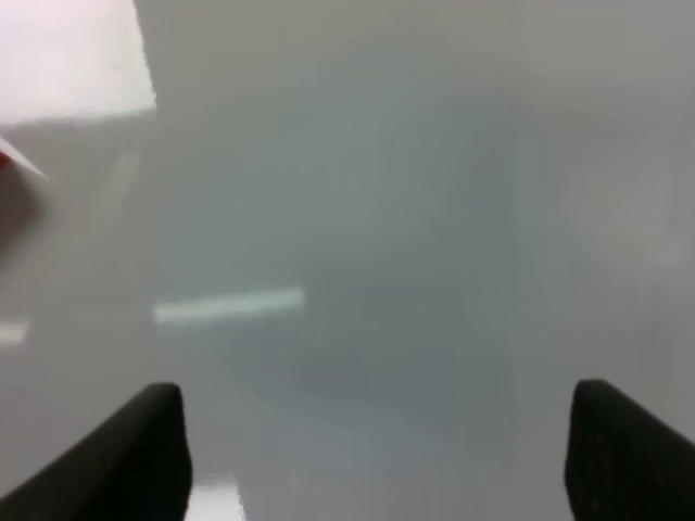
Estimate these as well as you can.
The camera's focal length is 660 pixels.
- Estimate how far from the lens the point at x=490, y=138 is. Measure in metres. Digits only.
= 0.300
